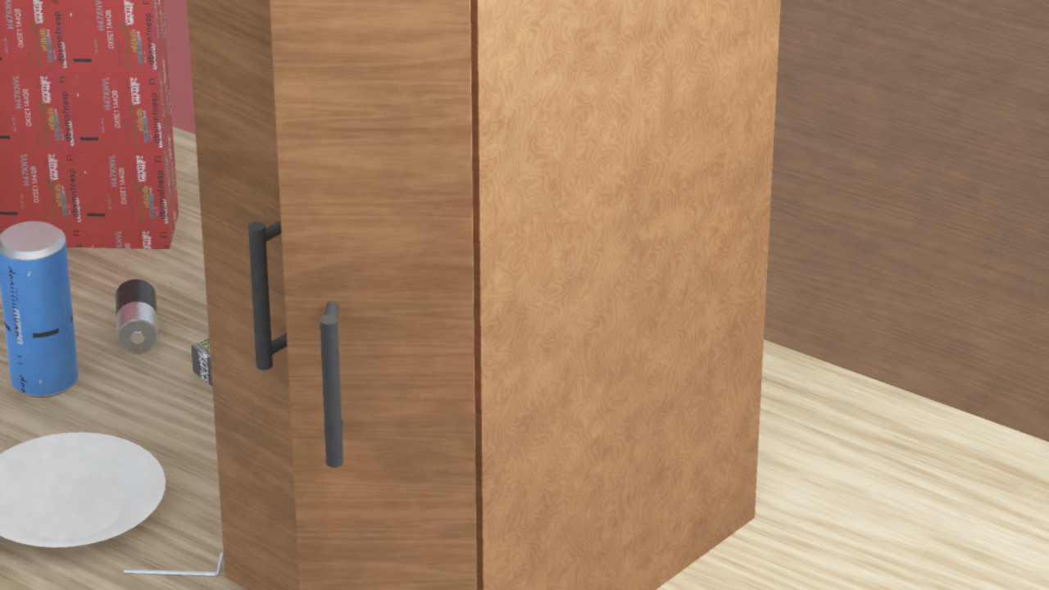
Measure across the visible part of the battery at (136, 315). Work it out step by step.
Real span ≈ 3.2 cm
Endpoints: (116, 317), (156, 315)
Span in pixels = √((156 − 116)² + (317 − 315)²) = 40 px
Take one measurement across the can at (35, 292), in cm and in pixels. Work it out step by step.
Real span ≈ 14.0 cm
Endpoints: (29, 221), (45, 396)
Span in pixels = √((45 − 29)² + (396 − 221)²) = 176 px
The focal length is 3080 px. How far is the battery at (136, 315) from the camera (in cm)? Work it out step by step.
Depth = focal length × real span ÷ span in pixels = 3080 × 3.2 ÷ 40 = 246.4 cm
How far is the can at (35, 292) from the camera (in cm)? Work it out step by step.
Depth = focal length × real span ÷ span in pixels = 3080 × 14.0 ÷ 176 = 245.0 cm
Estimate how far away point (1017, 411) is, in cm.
388.0
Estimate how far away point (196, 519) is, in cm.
227.0
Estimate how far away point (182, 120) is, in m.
4.004
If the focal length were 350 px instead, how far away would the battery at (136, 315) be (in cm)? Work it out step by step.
Depth = focal length × real span ÷ span in pixels = 350 × 3.2 ÷ 40 = 28.0 cm
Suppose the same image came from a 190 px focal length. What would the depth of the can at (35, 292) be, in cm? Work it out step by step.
Depth = focal length × real span ÷ span in pixels = 190 × 14.0 ÷ 176 = 15.1 cm
